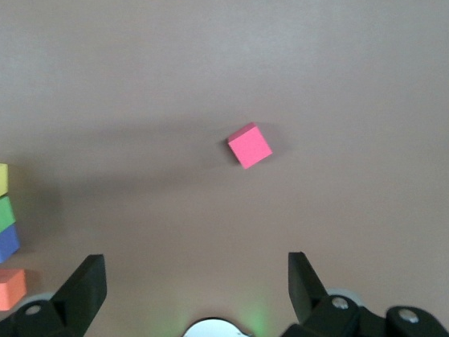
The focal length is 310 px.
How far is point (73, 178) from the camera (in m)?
0.643
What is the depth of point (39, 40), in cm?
58.4
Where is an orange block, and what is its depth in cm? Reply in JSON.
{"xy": [2, 288], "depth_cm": 62.8}
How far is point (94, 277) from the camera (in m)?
0.136
